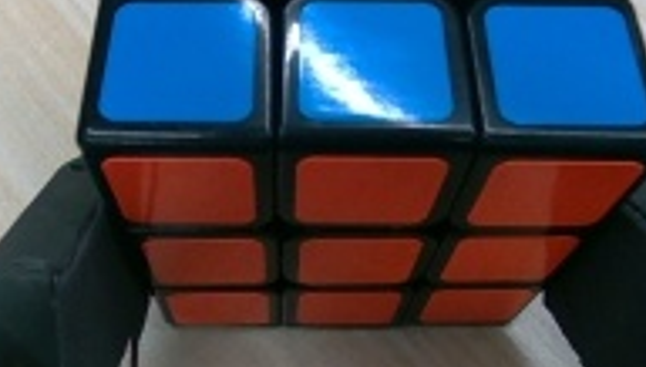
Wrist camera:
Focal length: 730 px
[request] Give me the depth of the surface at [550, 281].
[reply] 91 millimeters.
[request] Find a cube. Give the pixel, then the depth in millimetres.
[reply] [368, 45], 64 millimeters
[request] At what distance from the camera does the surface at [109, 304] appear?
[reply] 76 millimeters.
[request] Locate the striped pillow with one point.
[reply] Not found.
